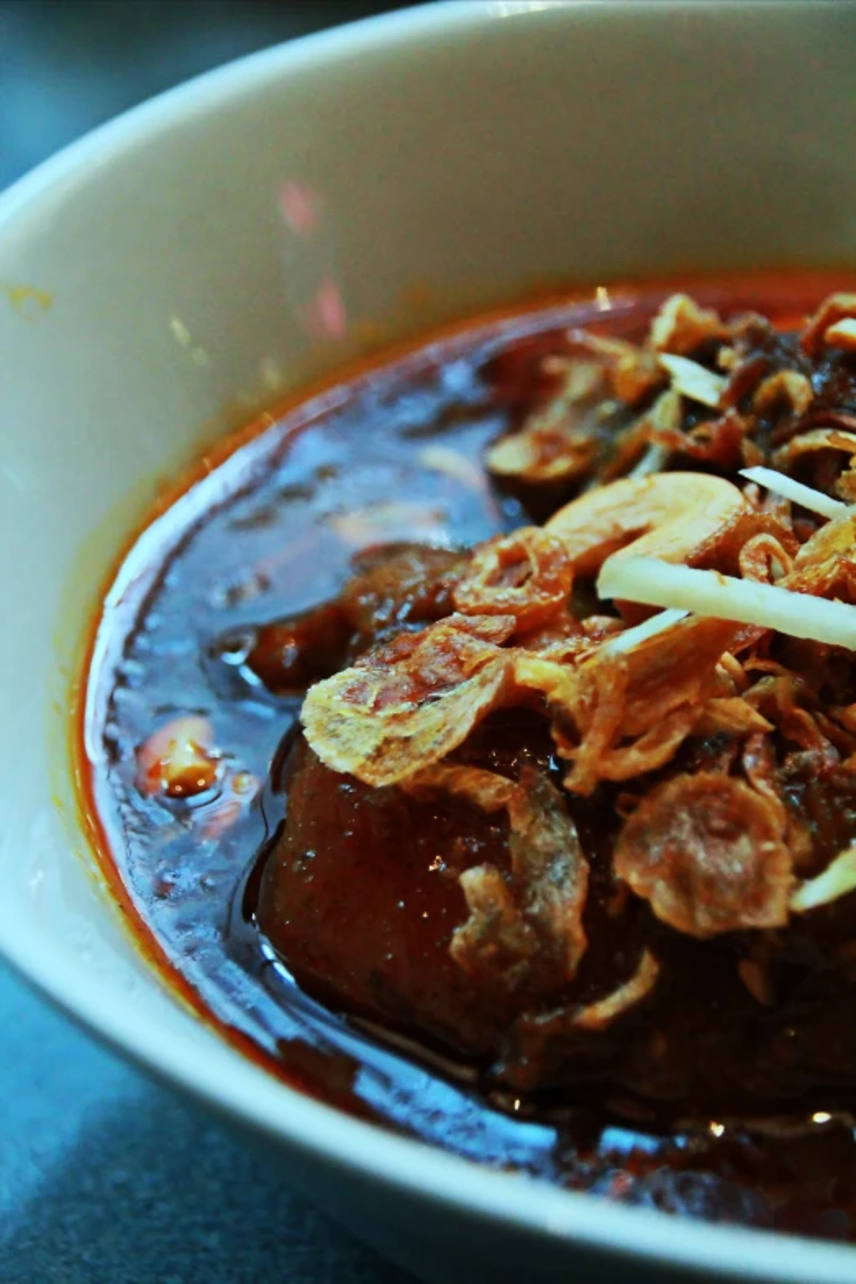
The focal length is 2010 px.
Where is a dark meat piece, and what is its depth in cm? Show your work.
Position in the image: (386, 901)
Endpoints: (304, 746), (461, 1051)
Size in pixels = √((461 - 304)² + (1051 - 746)²) = 343 px
Real size ≈ 3.3 cm
Distance from the camera = focal length · real size / size in pixels = 2010 · 3.3 / 343 = 19.3 cm
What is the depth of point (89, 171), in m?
0.24
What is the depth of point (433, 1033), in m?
0.19
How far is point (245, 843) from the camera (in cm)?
21.1
